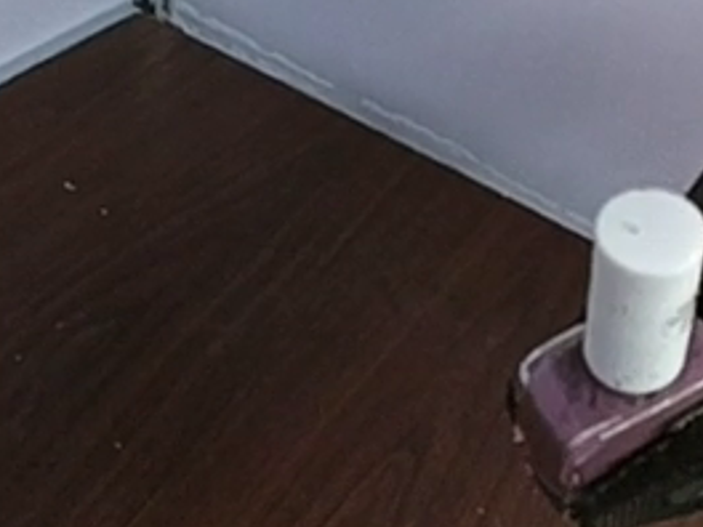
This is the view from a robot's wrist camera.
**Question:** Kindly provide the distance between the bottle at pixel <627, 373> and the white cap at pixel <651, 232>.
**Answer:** 26 mm

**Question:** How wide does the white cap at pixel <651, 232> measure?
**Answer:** 16 mm

